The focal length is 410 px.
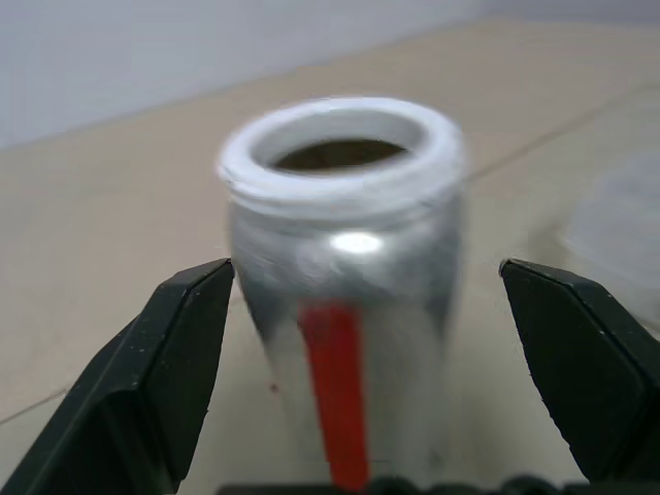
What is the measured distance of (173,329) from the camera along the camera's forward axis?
67 millimetres

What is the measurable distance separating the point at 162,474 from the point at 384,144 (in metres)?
0.07

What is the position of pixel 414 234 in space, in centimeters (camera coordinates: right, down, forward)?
(1.2, -0.2, 6.1)

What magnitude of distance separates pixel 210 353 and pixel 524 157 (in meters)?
0.27

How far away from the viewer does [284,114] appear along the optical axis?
7.9 cm

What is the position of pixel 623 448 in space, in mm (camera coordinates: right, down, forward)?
(45, 31, 62)

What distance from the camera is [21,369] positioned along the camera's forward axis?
0.18 metres

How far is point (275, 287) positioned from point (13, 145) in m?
0.51

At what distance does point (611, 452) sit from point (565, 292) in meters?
0.03

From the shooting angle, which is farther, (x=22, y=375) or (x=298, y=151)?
(x=22, y=375)

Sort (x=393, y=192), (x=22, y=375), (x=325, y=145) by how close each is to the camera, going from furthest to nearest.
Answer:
1. (x=22, y=375)
2. (x=325, y=145)
3. (x=393, y=192)

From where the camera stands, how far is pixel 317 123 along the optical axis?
3.09 inches

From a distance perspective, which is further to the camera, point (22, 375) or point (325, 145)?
point (22, 375)

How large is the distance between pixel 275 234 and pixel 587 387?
0.194 ft

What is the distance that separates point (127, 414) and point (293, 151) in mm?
52

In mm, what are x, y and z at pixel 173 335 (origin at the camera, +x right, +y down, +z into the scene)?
(-25, 14, 66)

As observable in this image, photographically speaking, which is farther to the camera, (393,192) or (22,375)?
(22,375)

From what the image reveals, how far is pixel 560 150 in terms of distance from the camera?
283 millimetres

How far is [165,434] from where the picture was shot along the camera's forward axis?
63mm

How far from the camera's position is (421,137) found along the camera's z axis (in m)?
0.07

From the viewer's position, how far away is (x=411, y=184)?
0.194 ft

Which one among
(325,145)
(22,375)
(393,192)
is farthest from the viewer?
(22,375)

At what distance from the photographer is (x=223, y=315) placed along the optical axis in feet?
0.30
